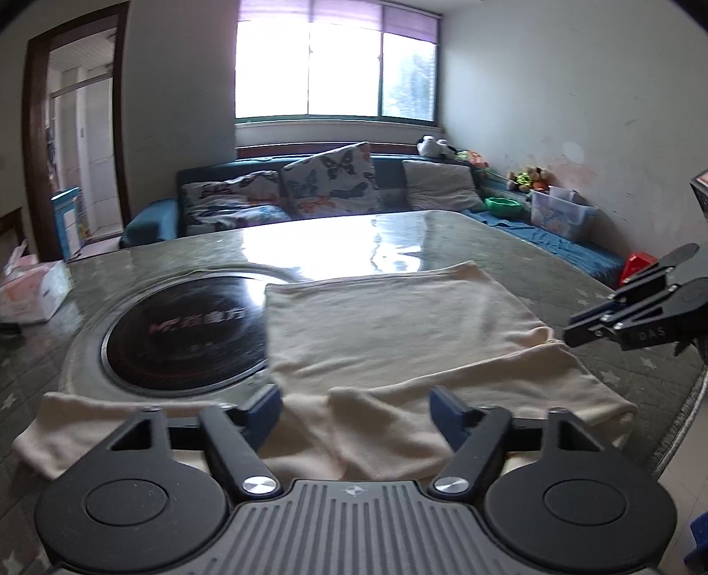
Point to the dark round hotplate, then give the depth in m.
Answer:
(186,335), 0.313 m

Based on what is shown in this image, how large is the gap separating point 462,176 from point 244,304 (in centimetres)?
237.6

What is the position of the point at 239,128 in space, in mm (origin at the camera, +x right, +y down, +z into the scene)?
(-962, -1525, 2283)

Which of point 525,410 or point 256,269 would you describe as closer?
point 525,410

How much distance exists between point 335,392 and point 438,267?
0.314 meters

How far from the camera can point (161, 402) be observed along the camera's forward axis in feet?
0.750

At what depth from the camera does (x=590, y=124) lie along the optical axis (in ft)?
4.937

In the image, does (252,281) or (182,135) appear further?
(182,135)

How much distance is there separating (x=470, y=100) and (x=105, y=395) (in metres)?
3.317

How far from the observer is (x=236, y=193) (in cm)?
177.5

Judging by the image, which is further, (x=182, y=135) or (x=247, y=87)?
(x=247, y=87)

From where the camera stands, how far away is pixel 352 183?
2.027m

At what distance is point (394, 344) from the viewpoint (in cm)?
29.7

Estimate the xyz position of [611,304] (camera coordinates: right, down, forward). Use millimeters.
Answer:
(214, -7, 215)

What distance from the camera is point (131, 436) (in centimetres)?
7.1

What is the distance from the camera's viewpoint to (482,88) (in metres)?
2.290

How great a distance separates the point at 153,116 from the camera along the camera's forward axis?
5.006ft

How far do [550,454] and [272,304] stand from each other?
32.5 cm
